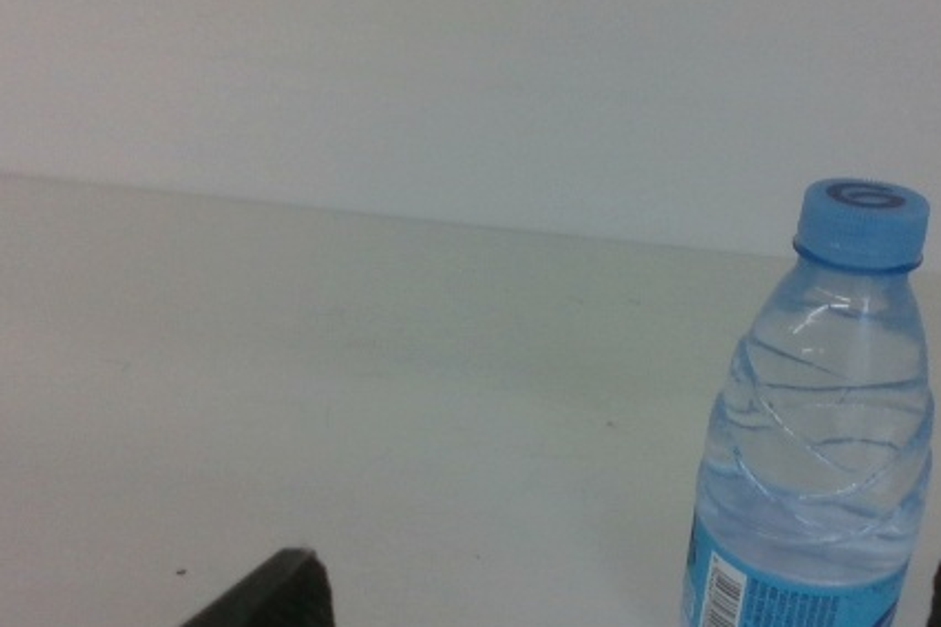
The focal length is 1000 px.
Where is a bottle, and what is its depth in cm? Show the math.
Location: (816, 462)
Opposite edges: (709, 429), (928, 473)
Size in pixels = sqrt((928 - 709)^2 + (473 - 429)^2) = 223 px
Actual size ≈ 5.9 cm
Depth = focal length * actual size / size in pixels = 1000 * 5.9 / 223 = 26.5 cm
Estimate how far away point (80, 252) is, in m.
0.583
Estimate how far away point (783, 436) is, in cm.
26.2
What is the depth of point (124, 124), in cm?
64.2
